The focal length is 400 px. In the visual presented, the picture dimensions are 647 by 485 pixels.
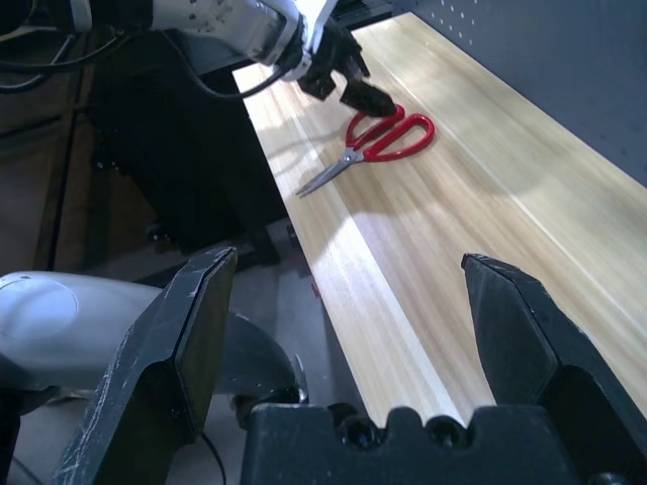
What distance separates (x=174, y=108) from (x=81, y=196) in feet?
2.91

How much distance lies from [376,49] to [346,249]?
0.37 meters

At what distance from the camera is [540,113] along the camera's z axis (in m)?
0.42

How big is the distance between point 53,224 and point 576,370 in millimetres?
1543

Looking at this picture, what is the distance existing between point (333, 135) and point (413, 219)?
157mm

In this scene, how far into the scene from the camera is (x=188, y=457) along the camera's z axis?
0.85m

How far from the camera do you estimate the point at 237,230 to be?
117.0 centimetres

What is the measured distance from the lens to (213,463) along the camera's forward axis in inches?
32.96

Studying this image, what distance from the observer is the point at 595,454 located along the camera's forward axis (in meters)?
0.07

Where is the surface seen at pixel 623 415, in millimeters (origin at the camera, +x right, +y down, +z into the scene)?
(52, 29, 66)

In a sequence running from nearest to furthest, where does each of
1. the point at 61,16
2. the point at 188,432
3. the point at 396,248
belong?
the point at 188,432, the point at 61,16, the point at 396,248

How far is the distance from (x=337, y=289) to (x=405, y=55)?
38.4 cm

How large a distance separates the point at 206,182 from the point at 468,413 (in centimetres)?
86.5

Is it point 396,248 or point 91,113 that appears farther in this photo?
point 91,113

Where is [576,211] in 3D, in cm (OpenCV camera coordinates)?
(22.2, -2.8, 33.5)

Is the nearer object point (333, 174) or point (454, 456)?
point (454, 456)

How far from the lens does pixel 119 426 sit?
6.5 cm

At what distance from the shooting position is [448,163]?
0.40m

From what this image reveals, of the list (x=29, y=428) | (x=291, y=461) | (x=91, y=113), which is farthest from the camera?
(x=29, y=428)

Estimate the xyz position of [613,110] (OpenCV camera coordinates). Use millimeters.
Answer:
(261, -118, 345)

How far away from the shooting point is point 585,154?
37.4cm

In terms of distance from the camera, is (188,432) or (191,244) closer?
(188,432)

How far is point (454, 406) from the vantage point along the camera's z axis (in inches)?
10.20
